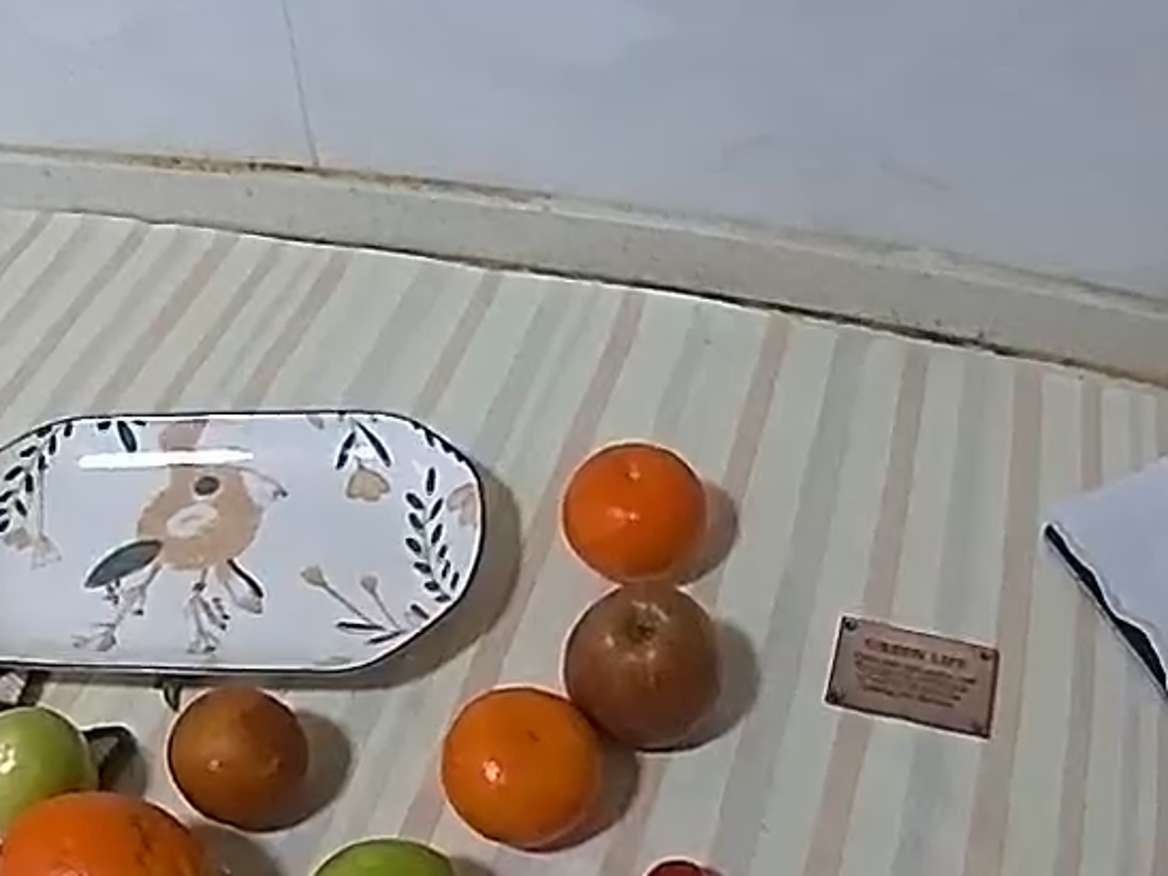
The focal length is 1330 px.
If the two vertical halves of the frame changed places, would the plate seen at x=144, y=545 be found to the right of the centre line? Yes.
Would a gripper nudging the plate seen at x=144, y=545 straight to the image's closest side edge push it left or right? Left.
